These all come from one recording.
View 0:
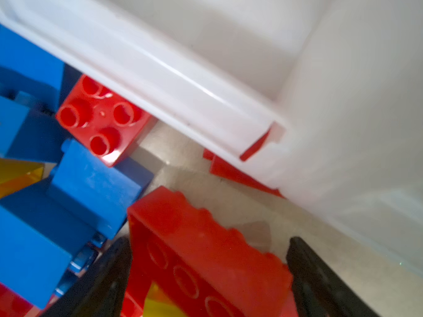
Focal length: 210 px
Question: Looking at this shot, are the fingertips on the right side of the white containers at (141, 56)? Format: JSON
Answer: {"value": true}

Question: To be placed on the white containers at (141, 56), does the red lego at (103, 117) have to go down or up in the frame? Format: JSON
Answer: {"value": "up"}

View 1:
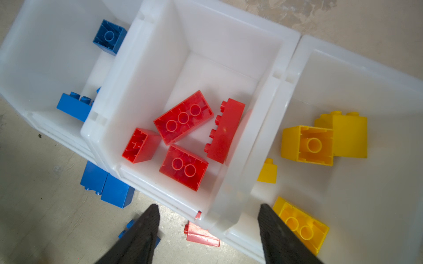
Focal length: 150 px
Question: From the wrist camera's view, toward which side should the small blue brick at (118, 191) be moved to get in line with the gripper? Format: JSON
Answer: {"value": "right"}

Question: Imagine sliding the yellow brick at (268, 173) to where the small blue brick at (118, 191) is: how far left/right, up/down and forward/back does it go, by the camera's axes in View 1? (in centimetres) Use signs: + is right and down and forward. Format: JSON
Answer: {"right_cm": -17.8, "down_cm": 2.7, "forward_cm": 1.9}

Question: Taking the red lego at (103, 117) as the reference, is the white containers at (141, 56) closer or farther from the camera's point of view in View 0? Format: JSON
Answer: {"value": "closer"}

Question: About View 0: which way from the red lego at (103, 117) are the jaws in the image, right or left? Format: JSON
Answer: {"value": "right"}

